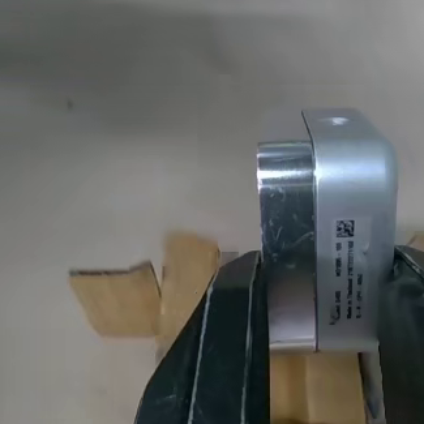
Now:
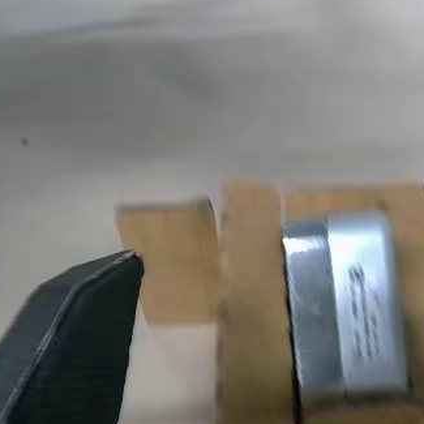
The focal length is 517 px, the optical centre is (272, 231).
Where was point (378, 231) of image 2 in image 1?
moved
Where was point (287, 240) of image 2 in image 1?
moved
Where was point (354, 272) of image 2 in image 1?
moved
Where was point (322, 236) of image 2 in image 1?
moved
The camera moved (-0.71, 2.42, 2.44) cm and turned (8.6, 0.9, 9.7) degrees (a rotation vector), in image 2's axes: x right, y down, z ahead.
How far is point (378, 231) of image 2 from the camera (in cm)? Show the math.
In image 1: it moved, so can't triangulate
Depth ~ 11.7 cm
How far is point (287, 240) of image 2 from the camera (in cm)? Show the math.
In image 1: it moved, so can't triangulate
Depth ~ 11.6 cm
